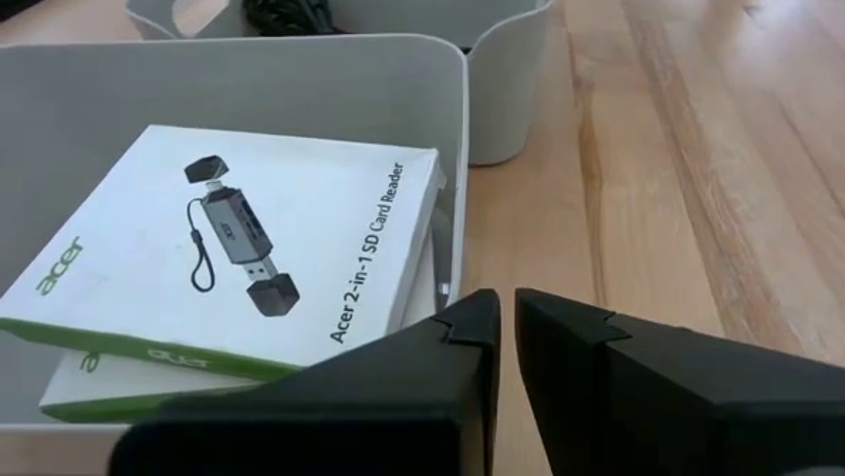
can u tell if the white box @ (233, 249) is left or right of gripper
left
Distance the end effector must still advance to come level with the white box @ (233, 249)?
approx. 40 millimetres
